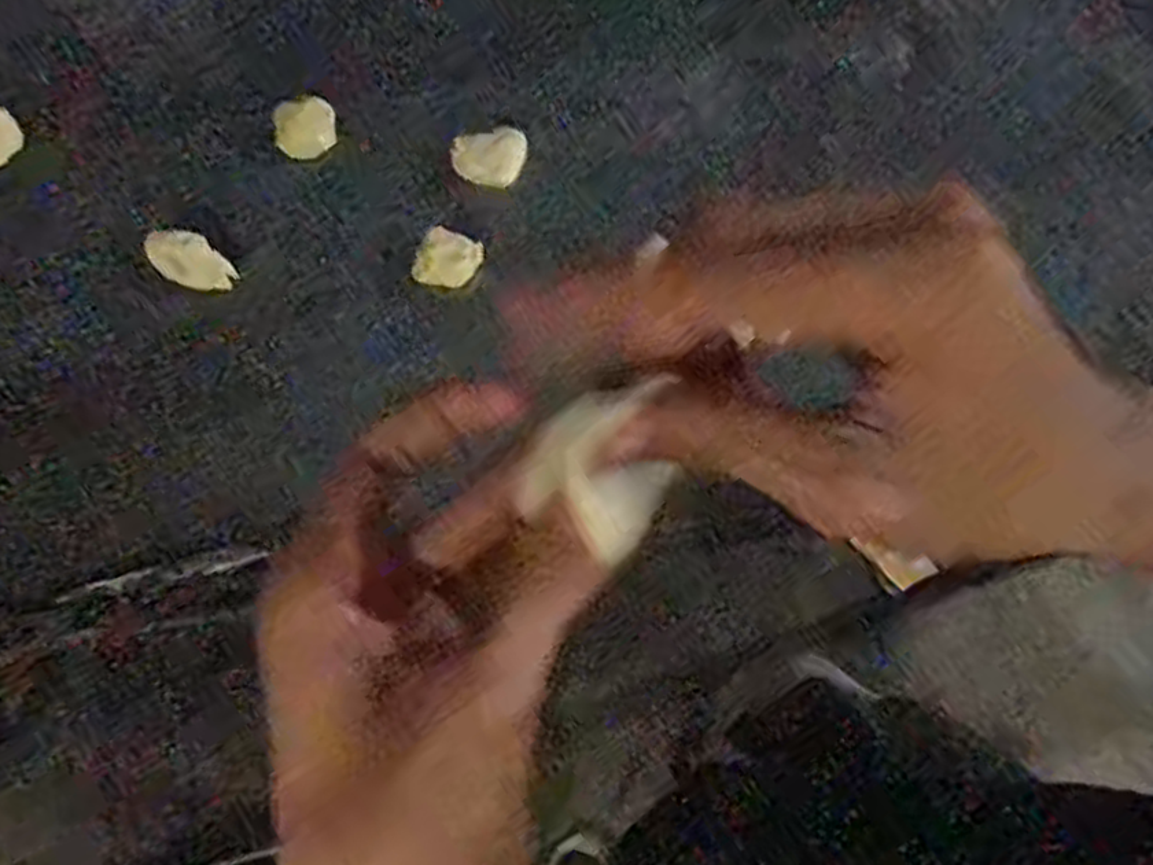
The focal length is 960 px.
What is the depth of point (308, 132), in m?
0.667
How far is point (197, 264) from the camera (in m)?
0.633
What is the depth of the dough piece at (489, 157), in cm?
66.7
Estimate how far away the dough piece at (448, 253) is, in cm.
63.1
